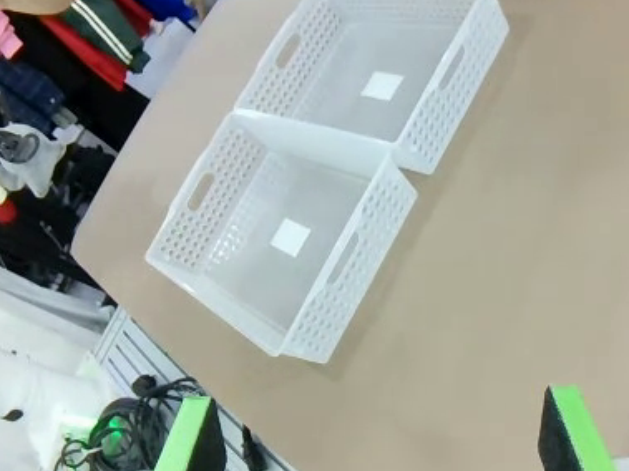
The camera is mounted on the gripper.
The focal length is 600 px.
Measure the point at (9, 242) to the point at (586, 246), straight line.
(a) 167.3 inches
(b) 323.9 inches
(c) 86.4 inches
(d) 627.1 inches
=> c
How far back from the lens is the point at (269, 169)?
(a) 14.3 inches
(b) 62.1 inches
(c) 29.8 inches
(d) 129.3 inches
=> c
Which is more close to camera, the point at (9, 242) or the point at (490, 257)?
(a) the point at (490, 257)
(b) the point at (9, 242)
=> a
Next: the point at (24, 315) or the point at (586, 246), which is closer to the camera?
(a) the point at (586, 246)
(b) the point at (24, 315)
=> a
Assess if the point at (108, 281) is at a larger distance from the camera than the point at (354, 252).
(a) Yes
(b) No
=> a
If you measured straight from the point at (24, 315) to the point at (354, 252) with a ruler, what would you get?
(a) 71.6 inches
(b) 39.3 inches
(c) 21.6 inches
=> a
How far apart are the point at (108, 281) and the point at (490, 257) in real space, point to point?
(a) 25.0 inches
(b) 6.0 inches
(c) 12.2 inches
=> a
